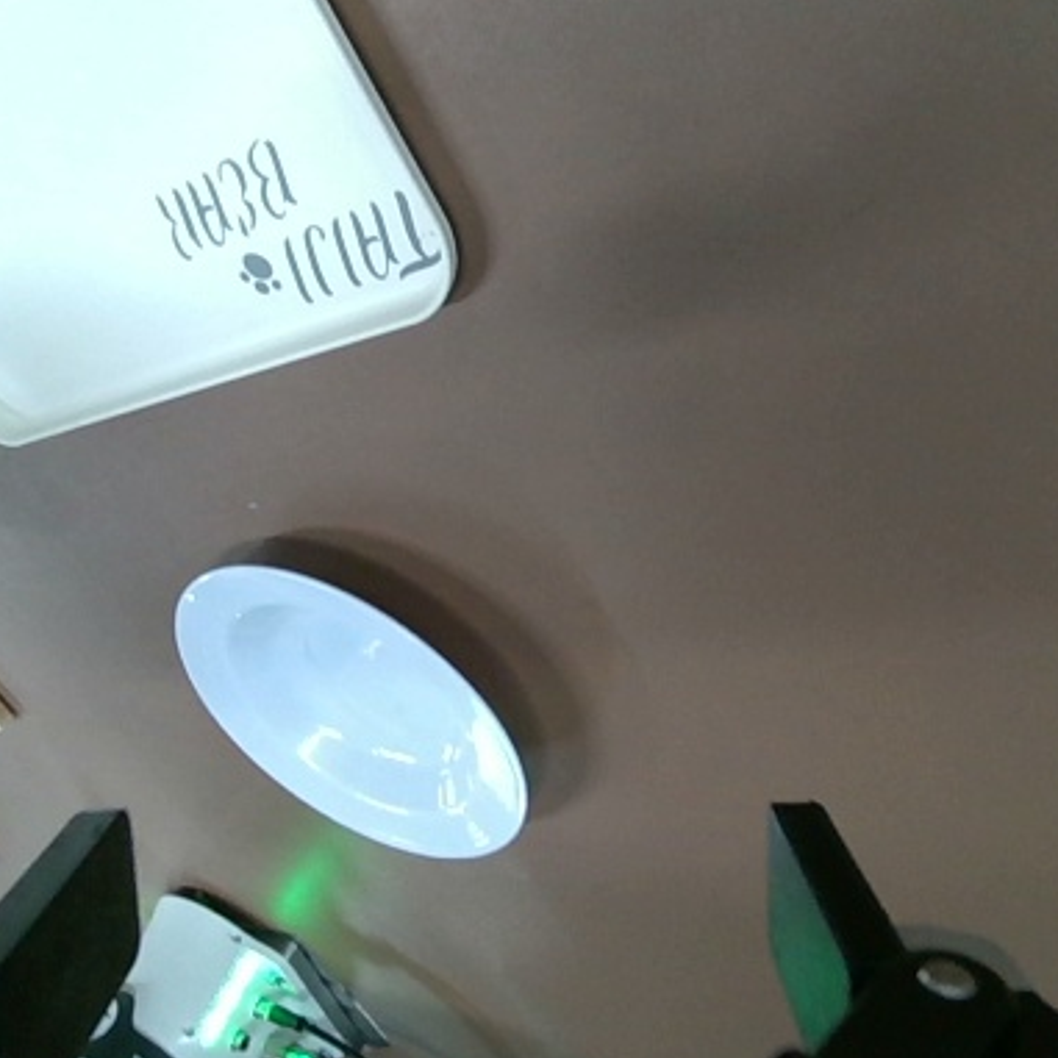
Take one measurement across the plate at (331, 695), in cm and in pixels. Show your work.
True size ≈ 21.7 cm
Edge pixels: (193, 585), (512, 840)
Size in the image = √((512 - 193)² + (840 - 585)²) = 408 px
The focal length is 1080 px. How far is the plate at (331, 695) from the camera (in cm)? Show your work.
Distance from the camera = focal length · true size / size in the image = 1080 · 21.7 / 408 = 57.4 cm
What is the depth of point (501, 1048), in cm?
85.4
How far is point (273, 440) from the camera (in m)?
0.522
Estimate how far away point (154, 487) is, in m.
0.595
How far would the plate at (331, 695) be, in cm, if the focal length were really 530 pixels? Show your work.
Distance from the camera = focal length · true size / size in the image = 530 · 21.7 / 408 = 28.2 cm
